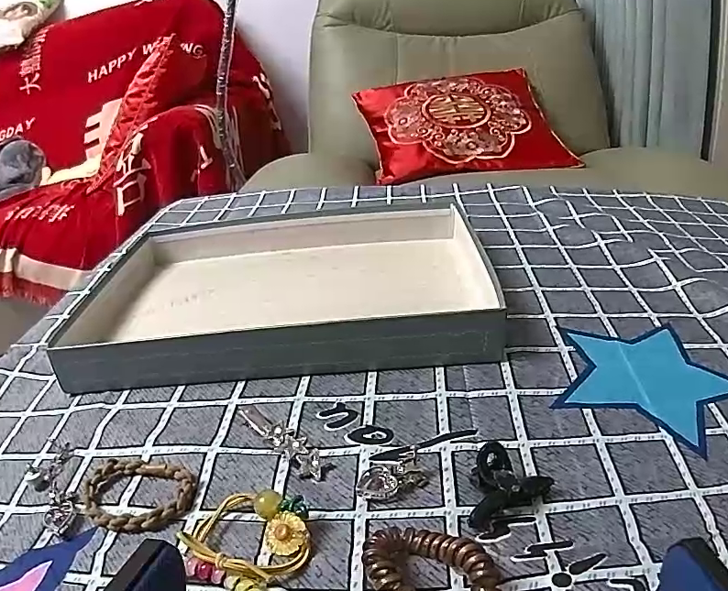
the point at <283, 105> camera range (mm) = 1856
far object the empty tray near <290, 346> vs the point at <244, 187> = point at <244, 187>
range to the point at <217, 170> (mm) = 1087
the point at <565, 454> camera range (mm) = 255
range the point at <244, 187> to the empty tray near <290, 346> (mm) = 782
the point at <283, 105>–the point at <82, 19> distance (mm) = 783
the point at <442, 177> camera distance (mm) = 1075
the point at <479, 60> observed depth (mm) = 1365
